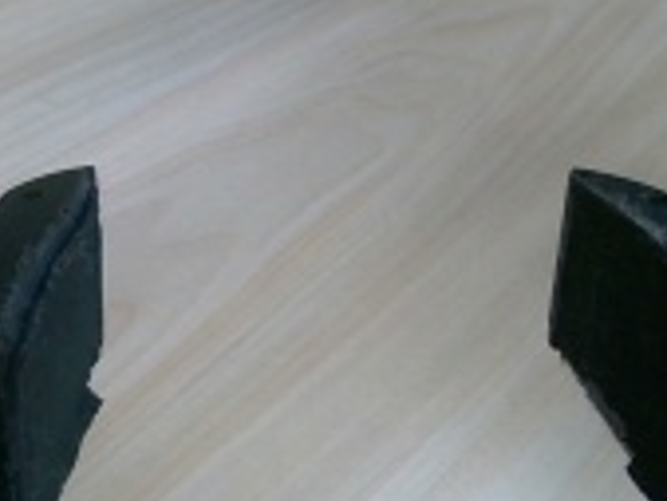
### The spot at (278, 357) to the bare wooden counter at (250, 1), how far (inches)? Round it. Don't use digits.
five inches

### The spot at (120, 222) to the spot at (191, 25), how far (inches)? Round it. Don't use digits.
three inches

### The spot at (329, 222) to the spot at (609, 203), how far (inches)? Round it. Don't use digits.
eight inches

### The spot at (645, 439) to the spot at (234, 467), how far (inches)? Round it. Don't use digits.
seven inches

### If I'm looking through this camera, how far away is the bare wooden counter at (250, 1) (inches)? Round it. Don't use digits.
twelve inches

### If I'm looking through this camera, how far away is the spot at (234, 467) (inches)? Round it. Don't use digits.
ten inches

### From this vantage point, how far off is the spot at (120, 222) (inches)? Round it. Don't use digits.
ten inches

